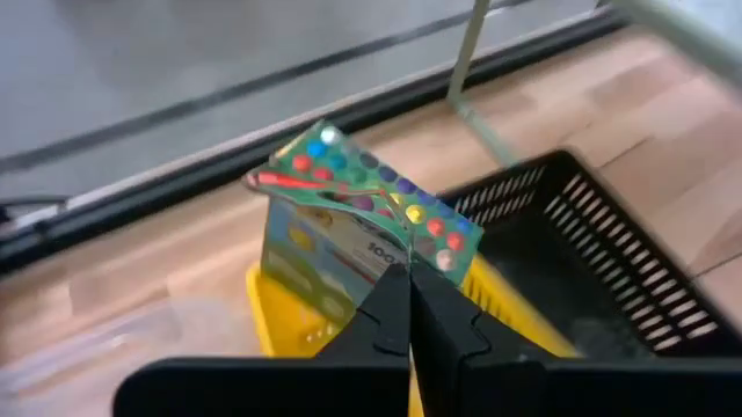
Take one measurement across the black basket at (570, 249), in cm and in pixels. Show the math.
Actual size ≈ 8.0 cm
Edge pixels: (547, 319), (639, 227)
Size in the image = √((639 − 547)² + (319 − 227)²) = 130 px
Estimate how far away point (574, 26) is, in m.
0.399
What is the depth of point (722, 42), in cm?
15.9
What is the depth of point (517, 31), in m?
0.391
